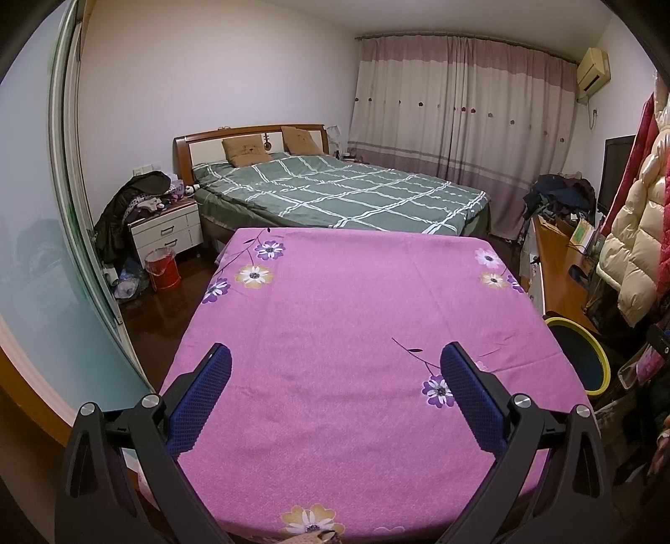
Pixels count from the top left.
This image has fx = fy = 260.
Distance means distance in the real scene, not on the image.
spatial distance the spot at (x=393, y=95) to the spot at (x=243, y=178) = 96 inches
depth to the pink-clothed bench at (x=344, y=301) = 16 inches
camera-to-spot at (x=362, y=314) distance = 15 inches
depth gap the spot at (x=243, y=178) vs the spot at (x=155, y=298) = 13 inches
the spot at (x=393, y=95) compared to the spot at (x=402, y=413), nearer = The spot at (x=402, y=413)
